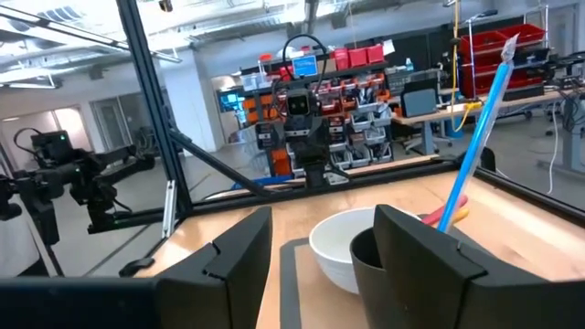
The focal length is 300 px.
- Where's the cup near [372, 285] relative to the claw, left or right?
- right
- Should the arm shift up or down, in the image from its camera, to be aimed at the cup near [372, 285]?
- down
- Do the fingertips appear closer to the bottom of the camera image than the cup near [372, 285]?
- no
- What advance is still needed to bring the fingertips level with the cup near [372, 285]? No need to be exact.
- ~3 in
